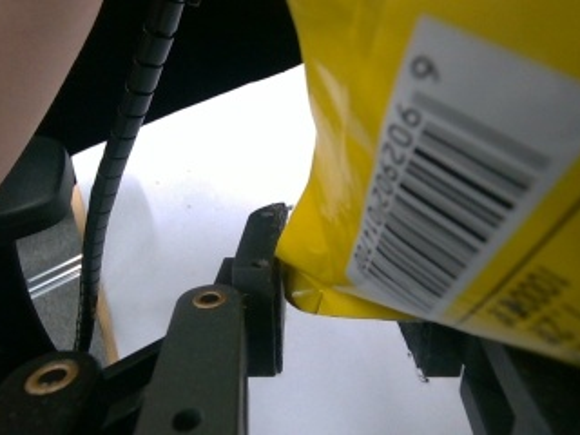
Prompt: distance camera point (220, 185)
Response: 30.1 cm

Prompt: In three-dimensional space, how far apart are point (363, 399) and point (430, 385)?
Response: 3.2 cm

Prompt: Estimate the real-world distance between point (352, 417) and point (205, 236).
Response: 14.8 cm

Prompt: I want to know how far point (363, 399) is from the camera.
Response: 18.3 cm

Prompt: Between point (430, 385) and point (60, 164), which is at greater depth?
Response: Point (60, 164)

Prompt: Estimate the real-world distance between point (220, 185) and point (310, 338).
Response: 14.3 cm

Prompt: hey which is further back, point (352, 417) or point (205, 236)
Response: Point (205, 236)

